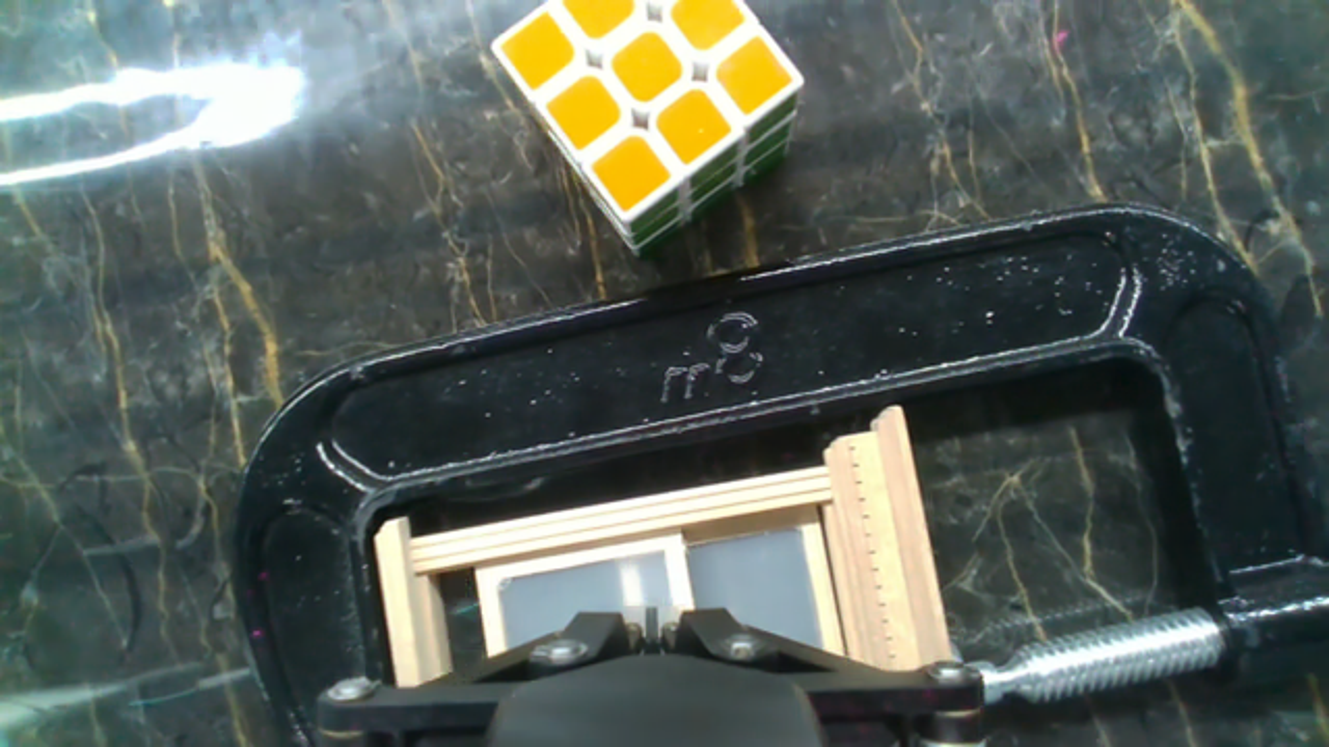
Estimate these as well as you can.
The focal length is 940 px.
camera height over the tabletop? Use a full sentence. The lens's height over the tabletop is 27.2 cm.
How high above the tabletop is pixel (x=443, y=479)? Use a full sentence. Pixel (x=443, y=479) is 2.0 cm above the tabletop.
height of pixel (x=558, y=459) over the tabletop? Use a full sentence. Measured up from the tabletop, pixel (x=558, y=459) is at 1.7 cm.
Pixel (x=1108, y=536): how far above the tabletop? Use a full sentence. Relative to the tabletop, the height of pixel (x=1108, y=536) is 0.0 cm.
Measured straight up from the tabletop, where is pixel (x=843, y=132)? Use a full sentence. Relative to the tabletop, the height of pixel (x=843, y=132) is 0.0 cm.
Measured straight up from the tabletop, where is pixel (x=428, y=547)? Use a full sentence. Relative to the tabletop, the height of pixel (x=428, y=547) is 1.7 cm.
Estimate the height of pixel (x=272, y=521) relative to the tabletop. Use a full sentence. Pixel (x=272, y=521) is 1.5 cm above the tabletop.
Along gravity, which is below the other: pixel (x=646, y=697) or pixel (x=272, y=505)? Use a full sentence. Of pixel (x=646, y=697) and pixel (x=272, y=505), pixel (x=272, y=505) is lower.
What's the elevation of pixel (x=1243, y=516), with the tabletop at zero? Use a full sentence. Pixel (x=1243, y=516) is 1.6 cm above the tabletop.
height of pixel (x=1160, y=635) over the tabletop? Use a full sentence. Measured up from the tabletop, pixel (x=1160, y=635) is at 1.7 cm.
